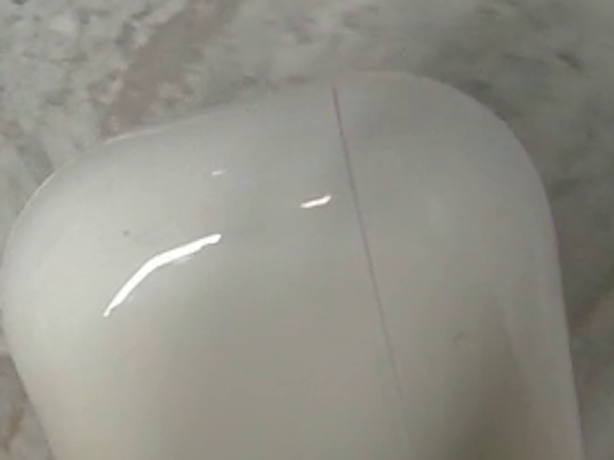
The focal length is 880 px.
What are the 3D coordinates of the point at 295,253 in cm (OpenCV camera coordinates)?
(-0.1, 0.2, 6.6)

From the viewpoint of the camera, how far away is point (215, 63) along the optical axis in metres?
0.092

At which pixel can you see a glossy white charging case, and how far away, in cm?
(304,389), 6.9 cm

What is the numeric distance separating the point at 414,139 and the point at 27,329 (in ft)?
0.116

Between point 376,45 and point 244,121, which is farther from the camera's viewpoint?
point 376,45

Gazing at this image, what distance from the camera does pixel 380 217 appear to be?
0.066 m

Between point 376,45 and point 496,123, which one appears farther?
point 376,45

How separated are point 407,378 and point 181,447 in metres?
0.019

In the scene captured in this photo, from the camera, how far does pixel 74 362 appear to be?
0.071m

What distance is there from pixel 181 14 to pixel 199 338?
0.126ft

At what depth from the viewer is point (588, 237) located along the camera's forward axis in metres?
0.102

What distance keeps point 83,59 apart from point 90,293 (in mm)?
32

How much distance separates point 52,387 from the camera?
7.4 cm

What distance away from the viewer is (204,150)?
0.069 m

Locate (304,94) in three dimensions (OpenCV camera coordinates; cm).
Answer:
(0.0, -1.1, 7.0)

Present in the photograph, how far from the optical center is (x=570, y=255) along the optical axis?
102mm

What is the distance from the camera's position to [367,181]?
6.6 centimetres
